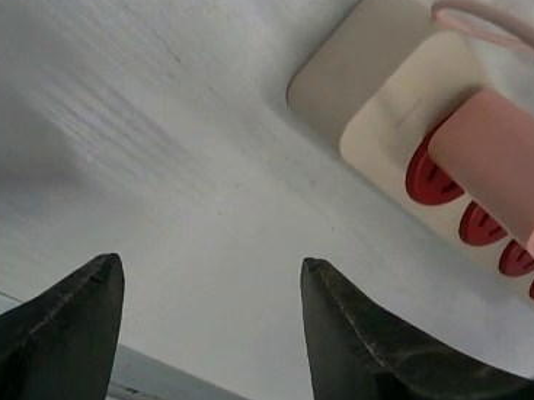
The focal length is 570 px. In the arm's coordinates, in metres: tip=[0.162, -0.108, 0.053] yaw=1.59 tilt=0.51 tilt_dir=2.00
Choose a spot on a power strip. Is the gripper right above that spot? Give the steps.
Power strip: pixel (392, 74)
Going straight down, the gripper lands at: (156, 184)
Offset right in the image: about 0.056 m
Offset up in the image: about 0.038 m
Image right, in the arm's axes = (cos(yaw), sin(yaw)) = (cos(1.59), sin(1.59)) = (-0.019, 1.000)
Image up, in the arm's axes = (-sin(yaw), cos(yaw)) = (-1.000, -0.019)
Move = offset right * image right + offset up * image up = 0.056 * (-0.019, 1.000) + 0.038 * (-1.000, -0.019) = (-0.039, 0.055) m
Target = tip + move = (0.162, -0.108) + (-0.039, 0.055) = (0.123, -0.053) m
Length of the move = sqrt((-0.039)^2 + 0.055^2) = 0.067 m
Lined up (within 0.02 m)? 0.067 >= 0.02, so no
